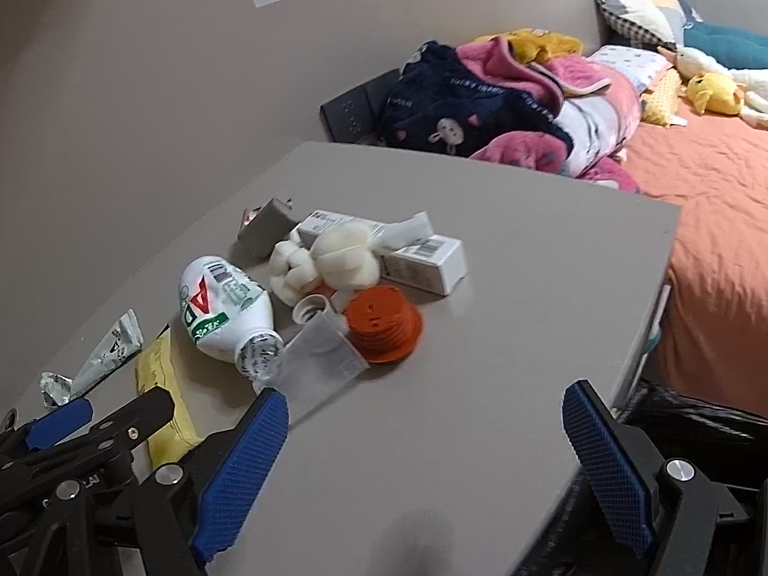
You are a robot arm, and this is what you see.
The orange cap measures 4.5 centimeters across.
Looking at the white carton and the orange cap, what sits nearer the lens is the orange cap.
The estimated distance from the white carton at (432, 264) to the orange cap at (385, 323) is 5.3 centimeters.
